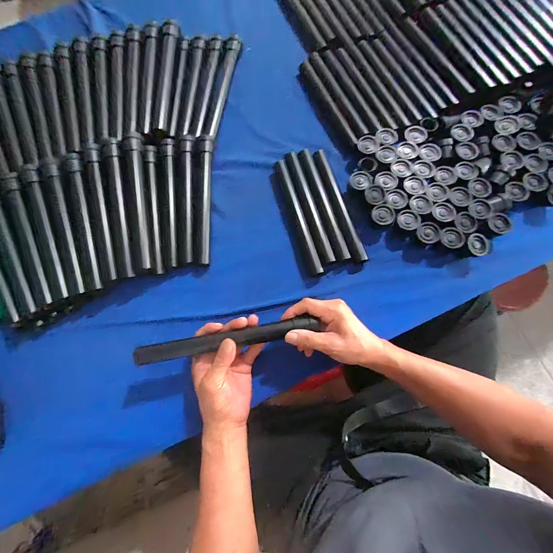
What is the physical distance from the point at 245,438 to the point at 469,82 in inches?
27.26

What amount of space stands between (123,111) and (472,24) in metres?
0.678

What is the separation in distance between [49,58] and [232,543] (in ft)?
2.801

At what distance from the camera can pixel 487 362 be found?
1.635ft

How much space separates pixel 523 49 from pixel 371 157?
345mm

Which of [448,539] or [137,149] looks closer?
[448,539]

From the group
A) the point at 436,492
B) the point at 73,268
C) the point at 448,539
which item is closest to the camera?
the point at 448,539

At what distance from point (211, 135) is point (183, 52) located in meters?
0.203

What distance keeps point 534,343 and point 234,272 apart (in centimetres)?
127.5

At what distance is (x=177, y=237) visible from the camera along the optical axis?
44.7 centimetres

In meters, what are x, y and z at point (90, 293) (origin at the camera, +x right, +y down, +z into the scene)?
(-0.292, 0.026, 0.412)

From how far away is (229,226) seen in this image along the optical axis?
463mm

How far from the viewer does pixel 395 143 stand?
18.22 inches

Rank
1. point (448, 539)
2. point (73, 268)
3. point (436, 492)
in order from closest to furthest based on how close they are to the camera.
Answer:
point (448, 539) → point (436, 492) → point (73, 268)

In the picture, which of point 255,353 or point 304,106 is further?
point 304,106

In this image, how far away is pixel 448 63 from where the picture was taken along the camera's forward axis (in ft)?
1.609

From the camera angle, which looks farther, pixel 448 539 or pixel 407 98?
pixel 407 98

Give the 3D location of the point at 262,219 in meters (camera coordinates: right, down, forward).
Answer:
(-0.026, -0.101, 0.469)

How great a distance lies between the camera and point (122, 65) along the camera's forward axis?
510 millimetres

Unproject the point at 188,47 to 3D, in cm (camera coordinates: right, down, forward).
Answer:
(-17.9, -46.5, 53.5)

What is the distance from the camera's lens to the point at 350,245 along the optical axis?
16.91 inches

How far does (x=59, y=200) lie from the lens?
0.439 m

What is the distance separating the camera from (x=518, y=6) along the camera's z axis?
0.499 meters
